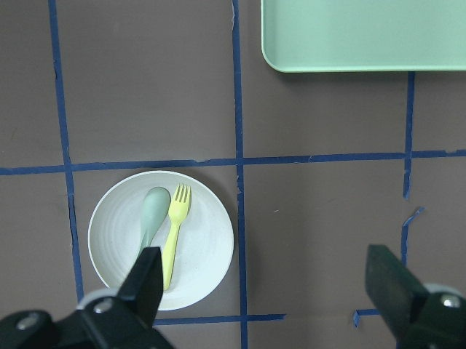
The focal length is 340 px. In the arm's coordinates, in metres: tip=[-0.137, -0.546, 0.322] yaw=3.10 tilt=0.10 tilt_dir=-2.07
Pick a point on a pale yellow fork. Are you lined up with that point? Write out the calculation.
Pale yellow fork: at (174, 236)
Spot straight below the gripper: (242, 175)
Offset right in the picture ≈ -0.095 m
Offset up in the picture ≈ -0.083 m
Picture right, in the arm's axes = (cos(yaw), sin(yaw)) = (cos(3.10), sin(3.10)) = (-0.999, 0.042)
Picture up, in the arm's axes = (-sin(yaw), cos(yaw)) = (-0.042, -0.999)
Move = offset right × picture right + offset up × picture up = -0.095 × (-0.999, 0.042) + (-0.083) × (-0.042, -0.999) = (0.098, 0.079) m
Goal = tip + move = (-0.137, -0.546) + (0.098, 0.079) = (-0.039, -0.467) m
Distance to move = √(0.098² + 0.079²) = 0.126 m
Lined up (within 0.02 m)? 0.126 ≥ 0.02, so no
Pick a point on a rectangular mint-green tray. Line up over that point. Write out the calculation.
Rectangular mint-green tray: at (364, 32)
Spot straight below the gripper: (242, 175)
Offset right in the picture ≈ 0.164 m
Offset up in the picture ≈ 0.190 m
Picture right, in the arm's axes = (cos(yaw), sin(yaw)) = (cos(3.10), sin(3.10)) = (-0.999, 0.042)
Picture up, in the arm's axes = (-sin(yaw), cos(yaw)) = (-0.042, -0.999)
Move = offset right × picture right + offset up × picture up = 0.164 × (-0.999, 0.042) + 0.190 × (-0.042, -0.999) = (-0.172, -0.183) m
Goal = tip + move = (-0.137, -0.546) + (-0.172, -0.183) = (-0.309, -0.729) m
Distance to move = √((-0.172)² + (-0.183)²) = 0.251 m
Lined up already (within 0.02 m)? 0.251 ≥ 0.02, so no
